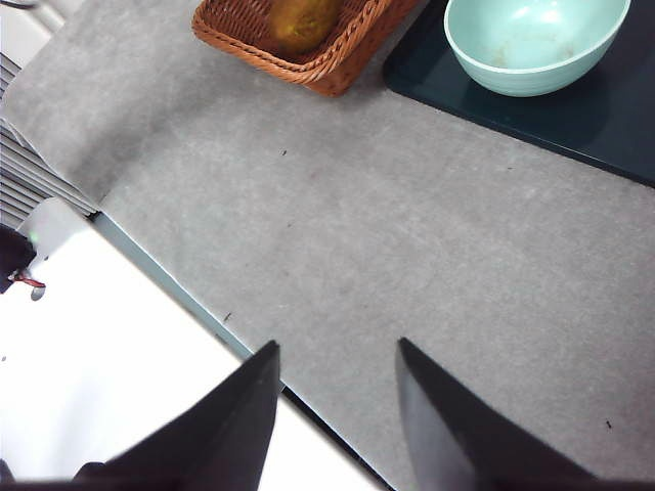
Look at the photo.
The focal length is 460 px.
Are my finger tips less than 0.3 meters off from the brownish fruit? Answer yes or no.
no

